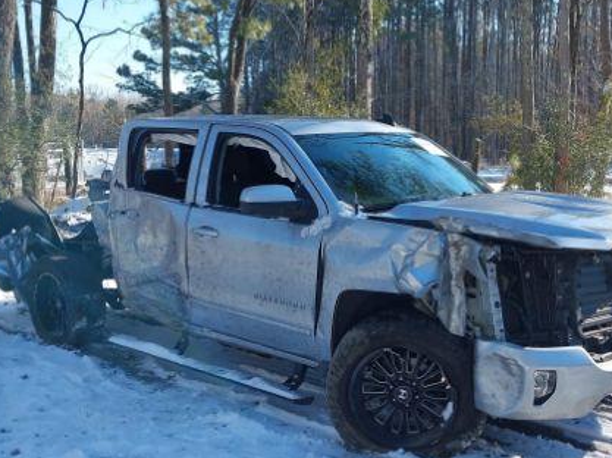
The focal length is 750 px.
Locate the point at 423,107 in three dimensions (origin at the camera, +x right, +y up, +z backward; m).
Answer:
(7.18, 7.39, -46.10)

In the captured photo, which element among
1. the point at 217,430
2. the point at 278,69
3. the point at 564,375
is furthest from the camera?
the point at 278,69

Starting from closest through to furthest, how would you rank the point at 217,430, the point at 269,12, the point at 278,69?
1. the point at 217,430
2. the point at 269,12
3. the point at 278,69

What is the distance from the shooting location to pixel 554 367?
3760 mm

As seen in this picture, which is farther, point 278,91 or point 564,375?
point 278,91

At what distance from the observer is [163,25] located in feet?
68.0

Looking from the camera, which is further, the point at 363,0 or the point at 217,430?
the point at 363,0

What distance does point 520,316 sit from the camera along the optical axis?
13.1ft

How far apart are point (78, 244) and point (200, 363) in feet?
8.57

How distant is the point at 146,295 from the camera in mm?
5941

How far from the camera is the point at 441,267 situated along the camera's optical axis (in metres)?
3.99

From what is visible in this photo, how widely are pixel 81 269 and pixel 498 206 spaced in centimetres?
373

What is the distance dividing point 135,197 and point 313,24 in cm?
991

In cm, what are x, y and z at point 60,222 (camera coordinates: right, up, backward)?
(-447, 12, -1374)

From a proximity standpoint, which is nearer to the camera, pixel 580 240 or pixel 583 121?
pixel 580 240

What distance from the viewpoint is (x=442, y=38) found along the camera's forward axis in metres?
45.3

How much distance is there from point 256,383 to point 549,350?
6.31ft

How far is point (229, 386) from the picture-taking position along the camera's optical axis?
5.55 meters

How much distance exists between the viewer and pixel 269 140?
511 cm

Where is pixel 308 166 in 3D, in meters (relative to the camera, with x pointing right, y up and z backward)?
(0.02, 0.40, -4.80)

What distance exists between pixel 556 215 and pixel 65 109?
1075 centimetres

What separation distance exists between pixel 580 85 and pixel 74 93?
1281 cm

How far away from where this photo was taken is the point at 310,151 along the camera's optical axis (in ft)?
16.3
